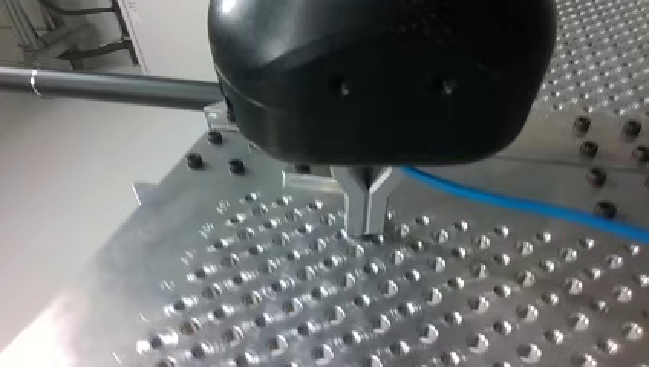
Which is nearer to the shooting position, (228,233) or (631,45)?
(228,233)

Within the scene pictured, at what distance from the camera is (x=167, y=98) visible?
0.46 m

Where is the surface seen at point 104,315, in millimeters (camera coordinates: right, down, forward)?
(-103, 56, 214)

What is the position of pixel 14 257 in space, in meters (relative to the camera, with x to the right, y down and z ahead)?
(-0.849, 0.173, 1.262)

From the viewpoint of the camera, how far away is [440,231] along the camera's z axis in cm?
24.5

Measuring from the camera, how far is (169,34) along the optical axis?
1.68 metres

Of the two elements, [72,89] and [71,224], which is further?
[71,224]

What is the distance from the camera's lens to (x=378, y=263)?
9.00 inches

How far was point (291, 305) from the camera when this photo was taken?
0.21 meters

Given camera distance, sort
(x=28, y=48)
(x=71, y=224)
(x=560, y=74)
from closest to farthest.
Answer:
(x=560, y=74)
(x=71, y=224)
(x=28, y=48)

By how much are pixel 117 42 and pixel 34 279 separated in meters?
1.22

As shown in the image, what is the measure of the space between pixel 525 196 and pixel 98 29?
221.6 cm

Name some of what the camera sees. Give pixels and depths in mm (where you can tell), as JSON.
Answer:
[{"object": "dark bar", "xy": [115, 89], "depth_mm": 473}, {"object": "perforated bench", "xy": [306, 306], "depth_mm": 212}, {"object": "blue cable", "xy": [521, 202]}]

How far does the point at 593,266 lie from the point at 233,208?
0.19m

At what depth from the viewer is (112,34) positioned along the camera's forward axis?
80.10 inches

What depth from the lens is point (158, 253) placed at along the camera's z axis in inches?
9.64

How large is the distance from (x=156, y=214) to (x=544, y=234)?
212mm

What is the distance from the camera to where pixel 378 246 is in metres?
0.24
